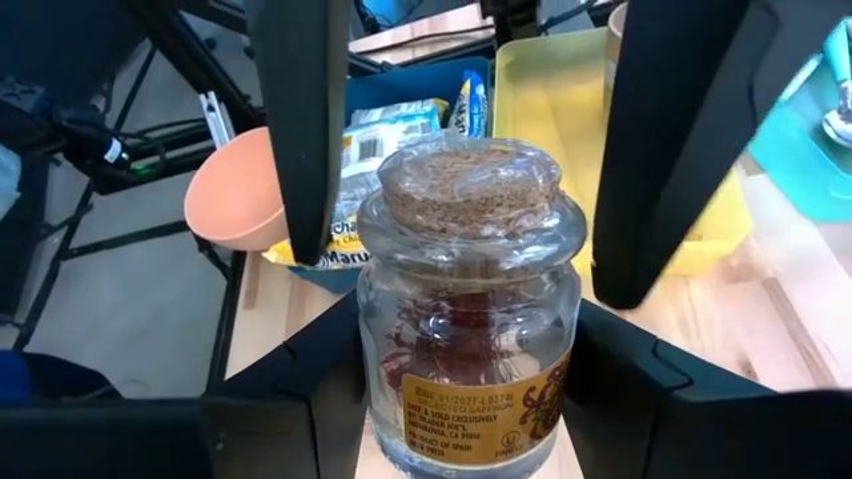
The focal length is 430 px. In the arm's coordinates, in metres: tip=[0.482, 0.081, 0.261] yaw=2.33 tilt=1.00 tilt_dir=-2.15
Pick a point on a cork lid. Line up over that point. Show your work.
Cork lid: at (469, 193)
Where the gripper would land: (465, 309)
Offset right in the picture ≈ 0.013 m
Offset up in the picture ≈ -0.007 m (as if seen from straight overhead; perspective puts the point's pixel above the landing spot)
Picture right, in the arm's axes = (cos(yaw), sin(yaw)) = (cos(2.33), sin(2.33)) = (-0.688, 0.725)
Picture up, in the arm's axes = (-sin(yaw), cos(yaw)) = (-0.725, -0.688)
Move = offset right × picture right + offset up × picture up = 0.013 × (-0.688, 0.725) + (-0.007) × (-0.725, -0.688) = (-0.004, 0.014) m
Goal = tip + move = (0.482, 0.081) + (-0.004, 0.014) = (0.478, 0.095) m
Length of the move = √((-0.004)² + 0.014²) = 0.015 m
Lined up already (within 0.02 m)? 0.015 < 0.02, so yes
